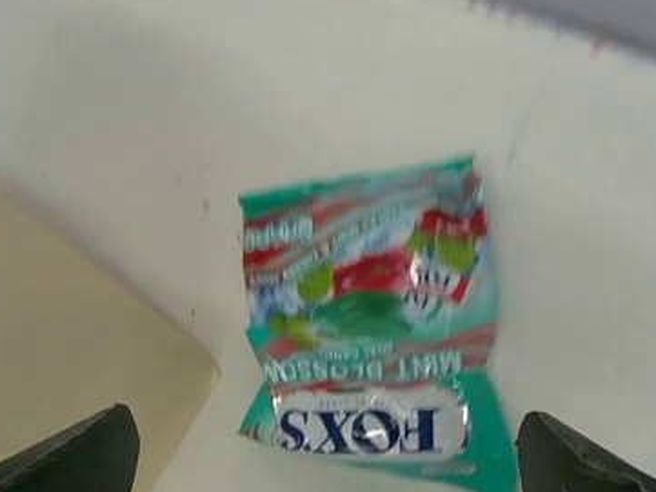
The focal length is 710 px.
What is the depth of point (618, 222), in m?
0.340
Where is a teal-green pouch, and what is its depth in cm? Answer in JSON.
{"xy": [369, 278], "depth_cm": 34.5}
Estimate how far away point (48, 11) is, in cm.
49.4
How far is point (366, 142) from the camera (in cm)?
39.2
